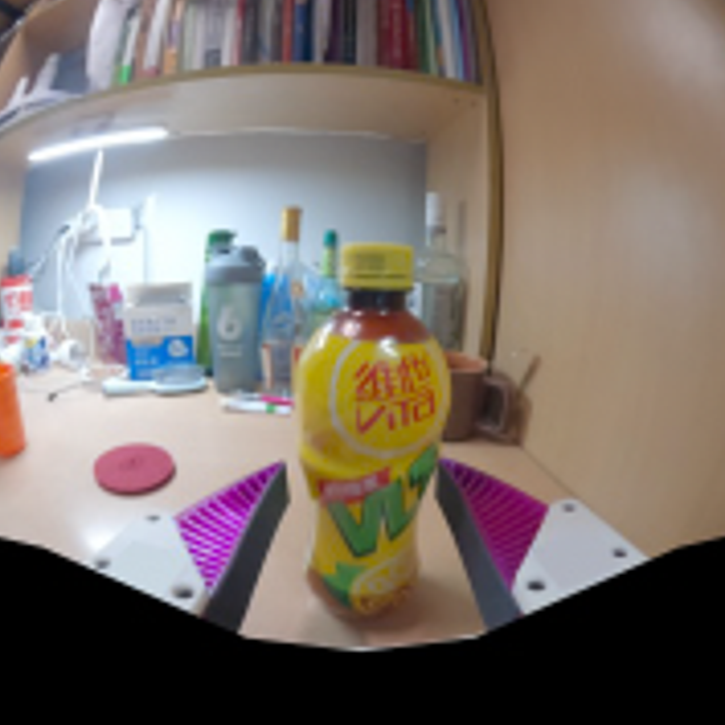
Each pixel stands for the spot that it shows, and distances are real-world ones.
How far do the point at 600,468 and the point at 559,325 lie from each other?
150 millimetres

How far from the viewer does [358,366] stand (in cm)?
12.6

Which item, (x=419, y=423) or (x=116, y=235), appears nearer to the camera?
(x=419, y=423)

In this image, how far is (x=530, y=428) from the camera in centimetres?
37.5

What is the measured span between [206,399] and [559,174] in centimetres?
54.0

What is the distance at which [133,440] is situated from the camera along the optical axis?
0.350m

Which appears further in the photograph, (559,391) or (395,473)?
(559,391)

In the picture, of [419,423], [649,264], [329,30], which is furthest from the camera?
[329,30]

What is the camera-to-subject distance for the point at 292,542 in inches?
9.63

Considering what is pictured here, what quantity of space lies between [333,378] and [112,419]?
414 mm

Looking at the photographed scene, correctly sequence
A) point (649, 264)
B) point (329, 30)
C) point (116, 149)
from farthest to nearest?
point (116, 149)
point (329, 30)
point (649, 264)

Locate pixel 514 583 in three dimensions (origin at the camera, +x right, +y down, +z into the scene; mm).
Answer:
(36, 54, 68)

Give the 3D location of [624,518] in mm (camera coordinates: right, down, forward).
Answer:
(219, 140, 216)

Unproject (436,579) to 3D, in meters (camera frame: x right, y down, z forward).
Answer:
(0.050, 0.153, 0.211)

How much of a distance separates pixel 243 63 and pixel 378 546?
56.0 centimetres

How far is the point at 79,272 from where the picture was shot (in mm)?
692

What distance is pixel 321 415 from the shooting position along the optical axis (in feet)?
0.429

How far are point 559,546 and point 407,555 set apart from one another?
10.9cm

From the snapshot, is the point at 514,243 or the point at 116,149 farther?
the point at 116,149

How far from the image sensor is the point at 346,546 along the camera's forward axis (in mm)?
152

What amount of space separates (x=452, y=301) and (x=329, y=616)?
436 mm

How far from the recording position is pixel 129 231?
2.247 ft

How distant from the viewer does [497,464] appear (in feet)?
1.186
